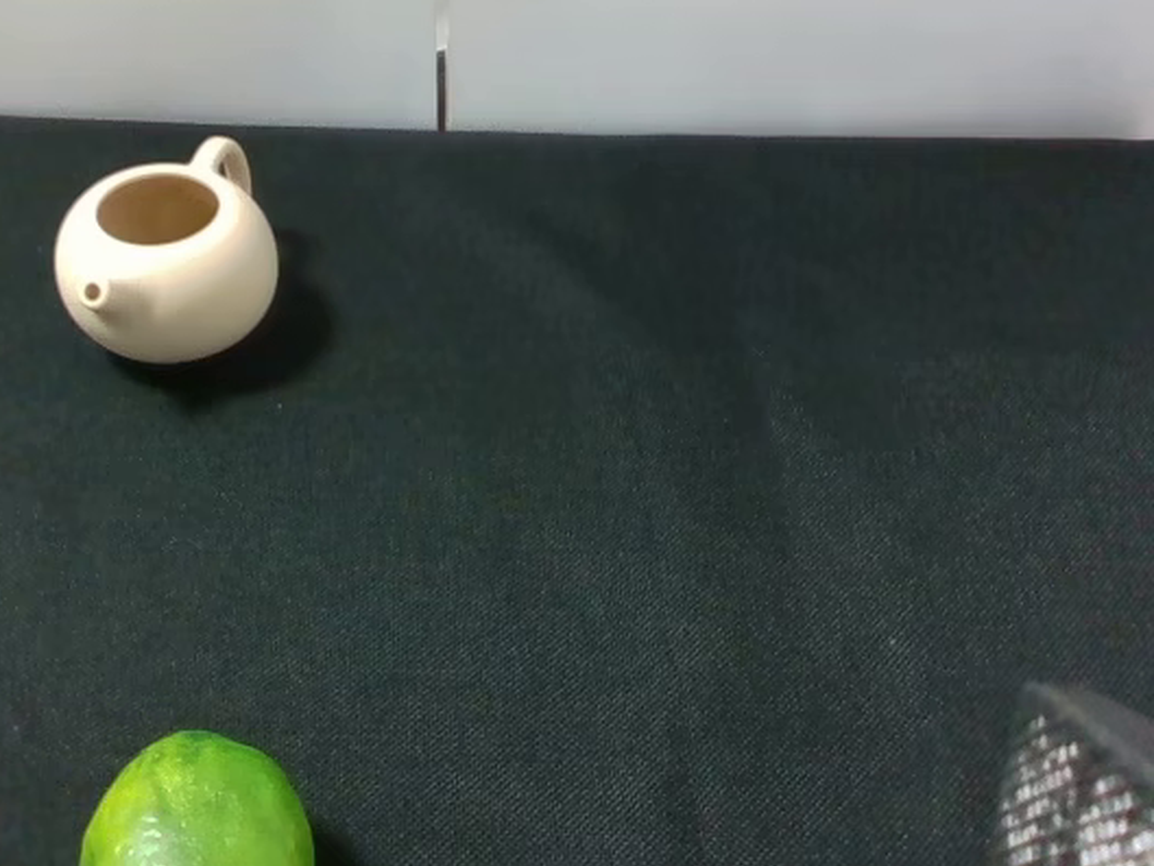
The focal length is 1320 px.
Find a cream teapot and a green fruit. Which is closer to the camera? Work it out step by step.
Cream teapot: at (169, 260), depth ≈ 50.3 cm
Green fruit: at (195, 854), depth ≈ 33.8 cm
Comparison: 33.8 < 50.3
Closer to the camera: green fruit
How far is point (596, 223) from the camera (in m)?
0.610
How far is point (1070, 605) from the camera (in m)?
0.467
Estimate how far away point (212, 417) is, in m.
0.523
